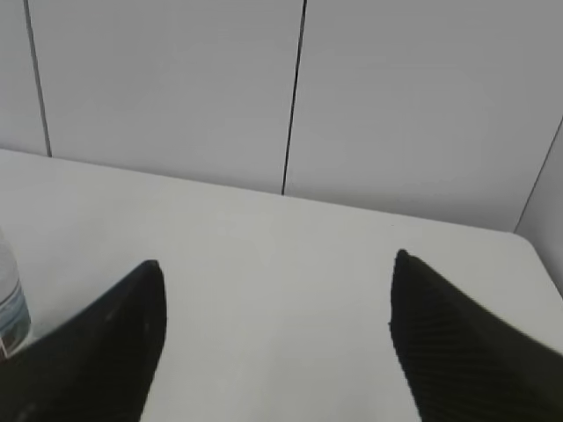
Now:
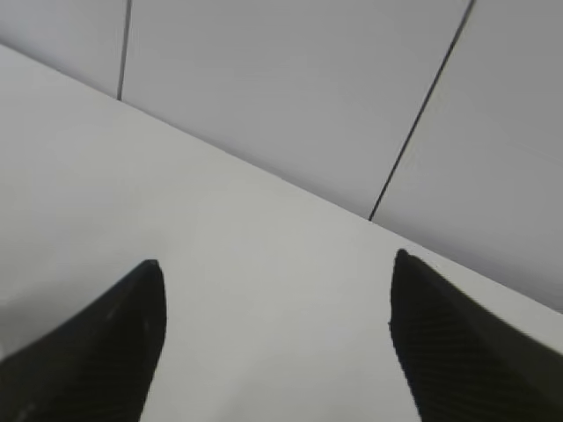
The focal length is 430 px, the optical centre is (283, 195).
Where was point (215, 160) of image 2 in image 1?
[148, 182]
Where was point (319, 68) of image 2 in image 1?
[207, 90]
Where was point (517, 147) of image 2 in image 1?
[364, 111]
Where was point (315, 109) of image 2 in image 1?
[215, 121]
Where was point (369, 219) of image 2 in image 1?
[283, 193]
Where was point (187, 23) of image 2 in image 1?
[91, 80]
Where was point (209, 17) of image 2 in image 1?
[108, 71]
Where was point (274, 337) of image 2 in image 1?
[228, 293]
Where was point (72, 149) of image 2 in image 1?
[29, 209]
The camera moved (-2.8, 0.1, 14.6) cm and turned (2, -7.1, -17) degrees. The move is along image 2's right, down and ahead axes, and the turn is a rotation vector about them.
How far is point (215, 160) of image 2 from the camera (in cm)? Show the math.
In image 1: (148, 182)
Lens distortion: small
Without the rotation = (148, 182) rotated by (-2, 7.1, 17) degrees = (211, 167)
Disparity in y = 167 - 160 = 7 px, too small to triangulate
Depth ≈ 56.8 cm
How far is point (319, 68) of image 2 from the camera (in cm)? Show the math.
In image 1: (207, 90)
Lens distortion: small
Without the rotation = (207, 90) rotated by (-2, 7.1, 17) degrees = (292, 97)
Disparity in y = 97 - 68 = 29 px
Pixels from centre = 97 - 195 = -98 px
Depth = (focal length * move down - pixels from centre * move ahead) / disparity = (430 * 0.1 - (-98) * 14.6) / 29 = (43 - (-1430.8)) / 29 = 1473.8 / 29 = 50.8 cm
